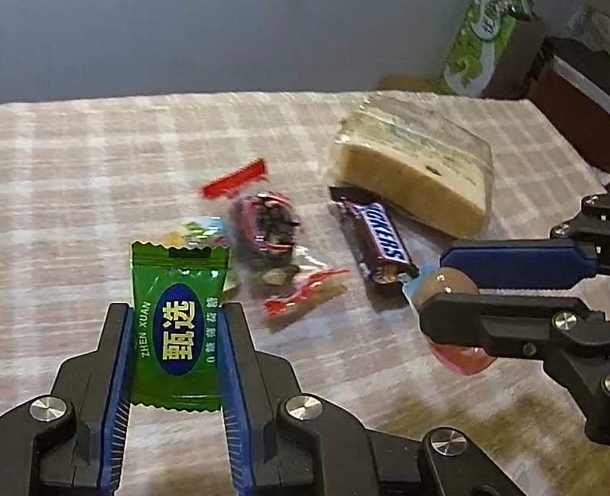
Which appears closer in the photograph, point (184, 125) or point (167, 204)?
point (167, 204)

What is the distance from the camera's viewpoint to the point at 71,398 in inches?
3.18

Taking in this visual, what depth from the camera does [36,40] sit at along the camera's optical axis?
0.60m

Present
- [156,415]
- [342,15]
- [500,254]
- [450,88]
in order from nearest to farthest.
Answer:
[500,254] < [156,415] < [342,15] < [450,88]

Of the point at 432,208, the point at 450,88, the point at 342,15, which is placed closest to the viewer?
the point at 432,208

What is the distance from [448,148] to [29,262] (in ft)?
0.88

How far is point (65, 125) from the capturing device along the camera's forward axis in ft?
0.93

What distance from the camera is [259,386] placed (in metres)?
0.09

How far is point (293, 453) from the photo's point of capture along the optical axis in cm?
7.8

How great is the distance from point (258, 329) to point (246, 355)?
140 millimetres

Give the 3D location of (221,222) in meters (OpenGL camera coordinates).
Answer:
(-0.044, 0.013, -0.251)

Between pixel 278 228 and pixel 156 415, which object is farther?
pixel 278 228

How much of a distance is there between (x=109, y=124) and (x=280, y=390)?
0.27m

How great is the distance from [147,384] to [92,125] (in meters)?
0.23

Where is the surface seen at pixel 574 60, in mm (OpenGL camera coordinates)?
(708, 421, -993)

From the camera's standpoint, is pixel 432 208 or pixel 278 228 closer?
pixel 278 228

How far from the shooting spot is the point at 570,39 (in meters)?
1.09

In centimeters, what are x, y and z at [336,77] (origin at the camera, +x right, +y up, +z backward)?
(7.3, 33.7, -92.5)

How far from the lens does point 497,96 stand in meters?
0.98

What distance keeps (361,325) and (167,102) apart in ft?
0.70

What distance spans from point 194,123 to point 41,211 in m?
0.13

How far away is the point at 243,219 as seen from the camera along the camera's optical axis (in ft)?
0.81

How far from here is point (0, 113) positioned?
0.885 feet
